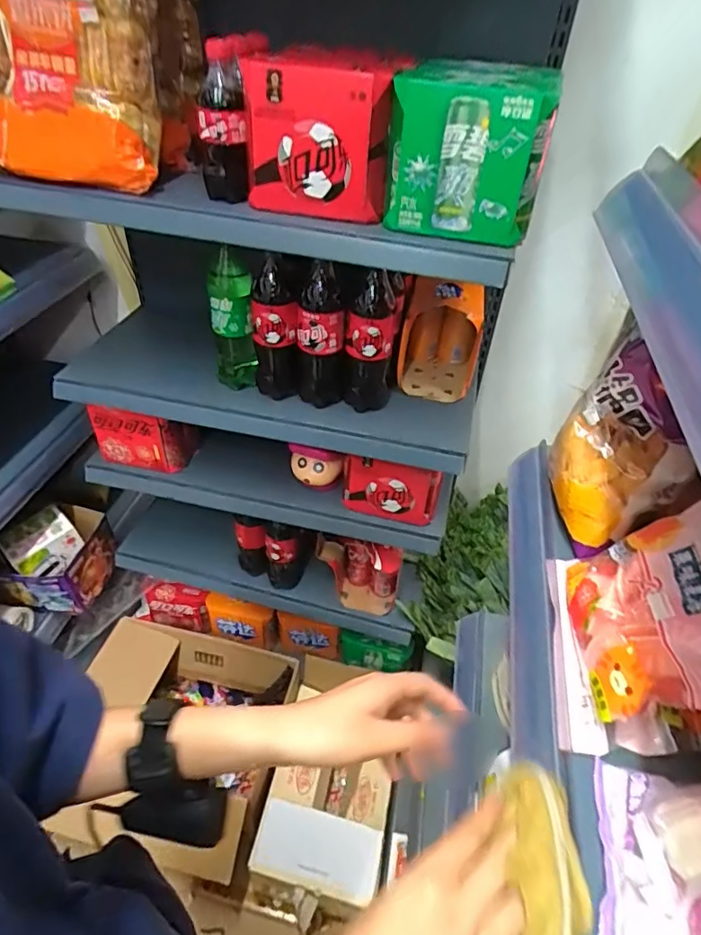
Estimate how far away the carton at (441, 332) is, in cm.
90.5
